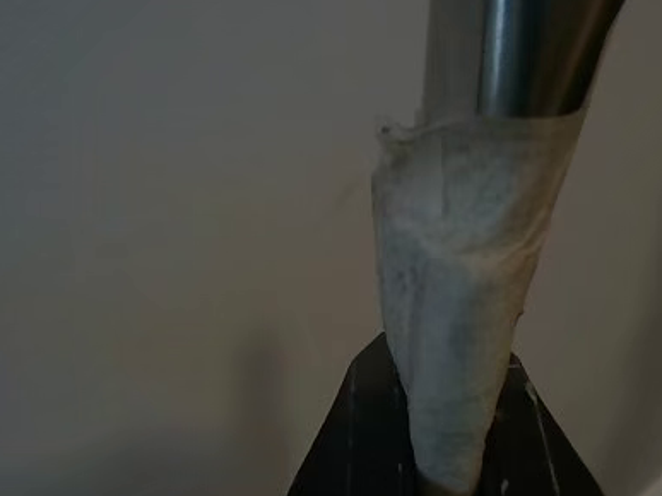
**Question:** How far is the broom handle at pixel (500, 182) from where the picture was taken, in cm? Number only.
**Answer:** 6.1

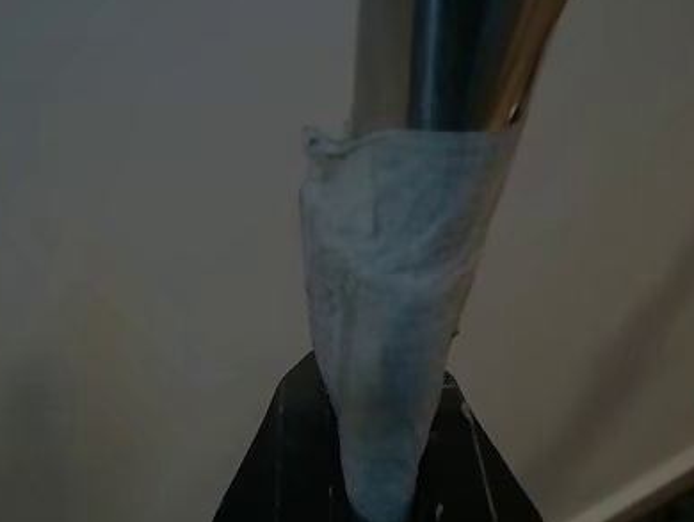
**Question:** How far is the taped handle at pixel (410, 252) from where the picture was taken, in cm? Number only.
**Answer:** 6.2

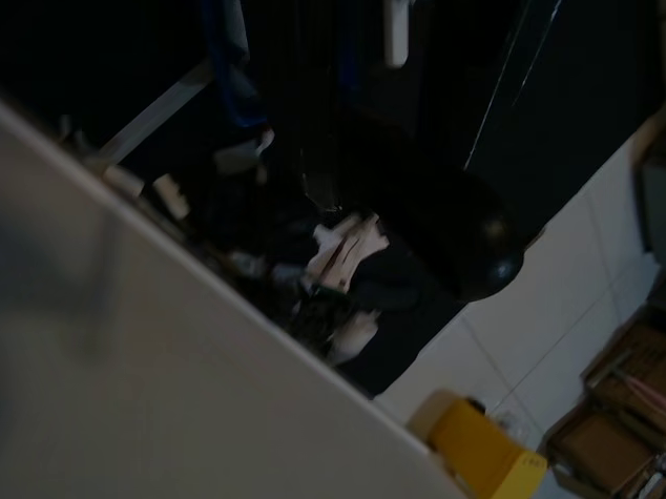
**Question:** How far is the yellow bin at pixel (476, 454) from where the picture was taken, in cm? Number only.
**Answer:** 102.4

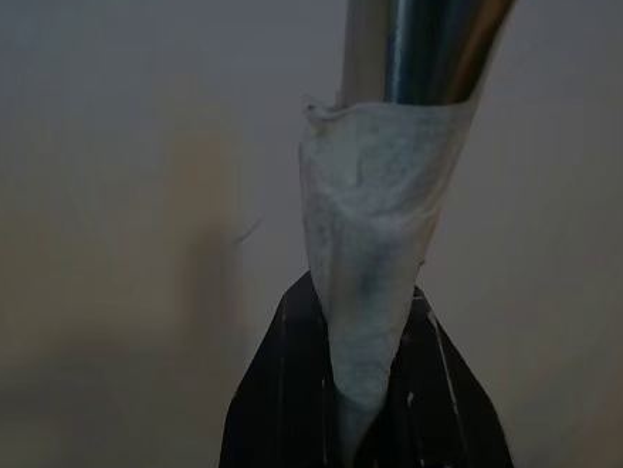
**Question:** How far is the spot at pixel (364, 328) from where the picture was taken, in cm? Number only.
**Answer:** 7.0

